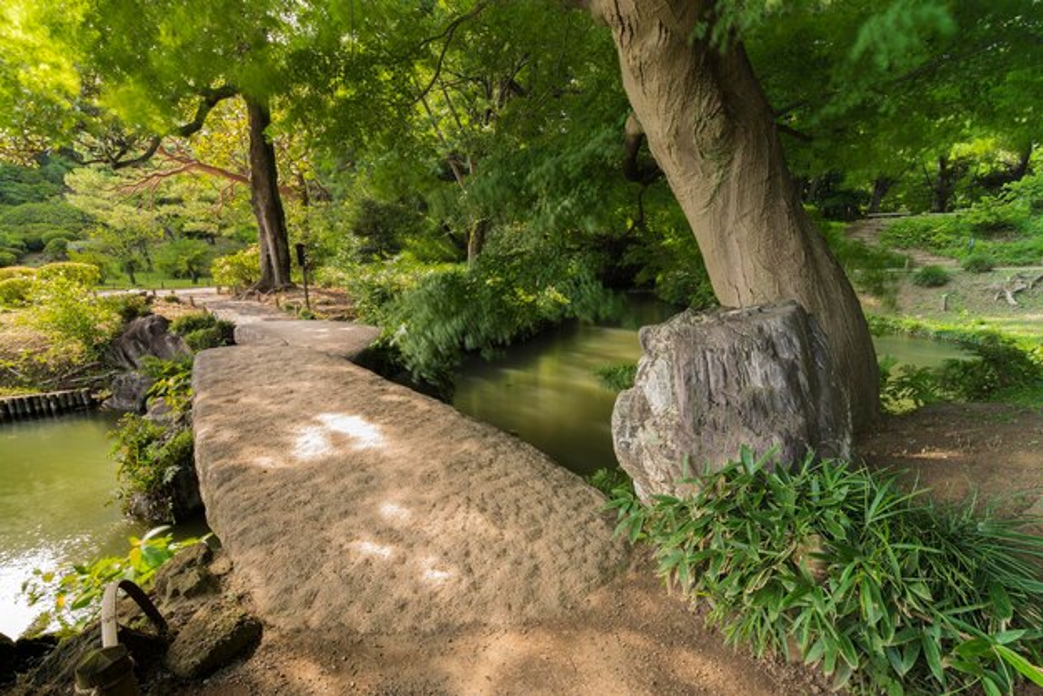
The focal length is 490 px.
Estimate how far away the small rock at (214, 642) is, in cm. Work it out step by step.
Edge pixels: (168, 670), (256, 618)
Real span ≈ 39.6 cm
Span in the image = √((256 - 168)² + (670 - 618)²) = 102 px
Distance = focal length × real span / span in the image = 490 × 39.6 / 102 = 190.2 cm
